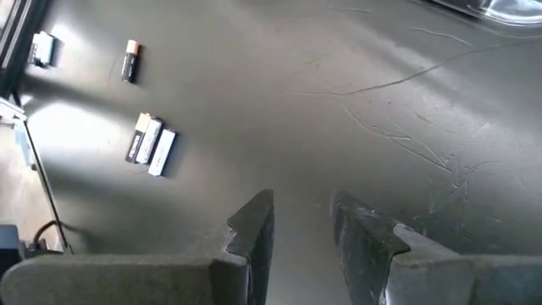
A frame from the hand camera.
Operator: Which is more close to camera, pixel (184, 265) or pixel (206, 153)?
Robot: Pixel (184, 265)
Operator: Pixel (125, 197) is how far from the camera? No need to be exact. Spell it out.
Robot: Twenty-eight centimetres
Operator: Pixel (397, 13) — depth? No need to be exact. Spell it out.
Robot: Sixteen centimetres
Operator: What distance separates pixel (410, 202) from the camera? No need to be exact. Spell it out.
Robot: Fourteen centimetres
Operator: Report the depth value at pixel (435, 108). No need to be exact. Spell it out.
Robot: Fourteen centimetres
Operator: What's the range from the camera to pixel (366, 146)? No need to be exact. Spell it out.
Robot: Sixteen centimetres
